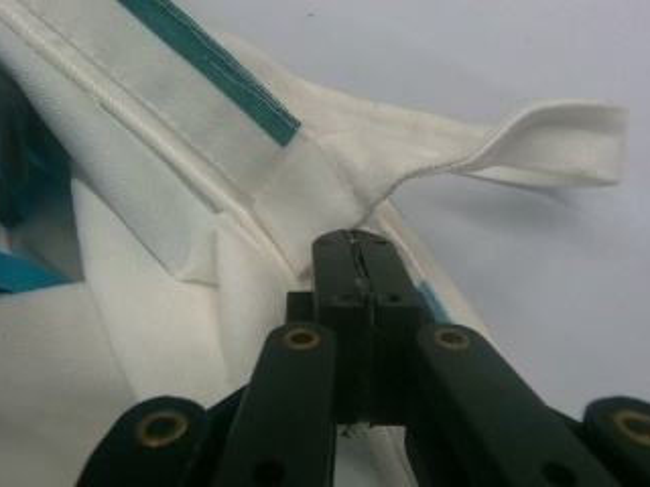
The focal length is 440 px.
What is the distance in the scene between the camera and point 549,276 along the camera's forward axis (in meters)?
0.157

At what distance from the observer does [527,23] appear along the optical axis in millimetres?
221

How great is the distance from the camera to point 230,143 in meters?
0.128

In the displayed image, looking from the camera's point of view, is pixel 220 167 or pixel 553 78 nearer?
pixel 220 167

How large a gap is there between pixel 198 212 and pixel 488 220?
0.347 feet

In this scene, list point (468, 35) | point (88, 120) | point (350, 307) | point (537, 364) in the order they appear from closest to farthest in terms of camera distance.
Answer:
point (350, 307)
point (88, 120)
point (537, 364)
point (468, 35)

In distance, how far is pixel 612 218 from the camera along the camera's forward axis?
16.9 cm

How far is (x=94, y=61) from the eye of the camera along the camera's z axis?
0.124 m

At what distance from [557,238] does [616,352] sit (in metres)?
0.043

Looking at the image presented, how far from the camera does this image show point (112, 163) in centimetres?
12.5

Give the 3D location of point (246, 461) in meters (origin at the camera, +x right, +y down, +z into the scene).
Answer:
(-0.009, 0.024, 0.048)

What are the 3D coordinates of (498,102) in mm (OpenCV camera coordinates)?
(77, -62, 196)

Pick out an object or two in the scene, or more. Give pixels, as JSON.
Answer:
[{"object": "green-edged band", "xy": [218, 70]}]

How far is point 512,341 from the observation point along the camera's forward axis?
14.7 cm

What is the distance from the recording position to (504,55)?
0.210m

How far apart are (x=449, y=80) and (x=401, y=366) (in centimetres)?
16.2

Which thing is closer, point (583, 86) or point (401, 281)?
point (401, 281)
